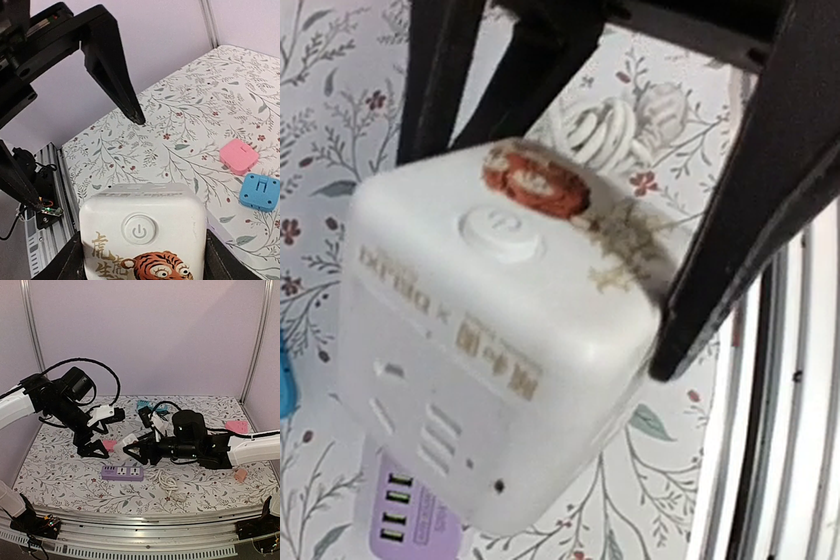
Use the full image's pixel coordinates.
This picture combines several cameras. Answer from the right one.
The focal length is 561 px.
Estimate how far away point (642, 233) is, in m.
0.103
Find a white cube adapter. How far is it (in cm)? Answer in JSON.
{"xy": [487, 349], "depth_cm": 8.5}
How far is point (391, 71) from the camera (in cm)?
35.2
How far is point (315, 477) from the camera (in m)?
0.314
